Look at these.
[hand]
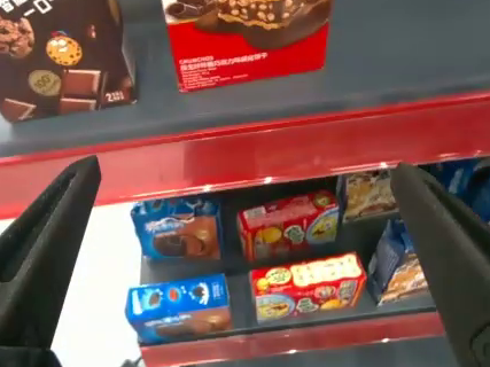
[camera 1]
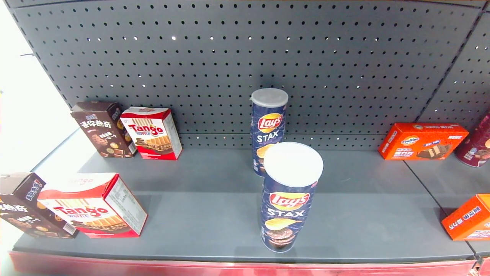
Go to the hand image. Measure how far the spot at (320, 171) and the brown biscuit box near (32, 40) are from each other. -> roughly 18.5 cm
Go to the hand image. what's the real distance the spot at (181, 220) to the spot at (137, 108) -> roughly 34.8 cm
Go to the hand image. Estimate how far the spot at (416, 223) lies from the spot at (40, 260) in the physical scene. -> roughly 10.3 cm
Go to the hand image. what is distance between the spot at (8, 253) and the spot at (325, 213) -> roughly 51.5 cm
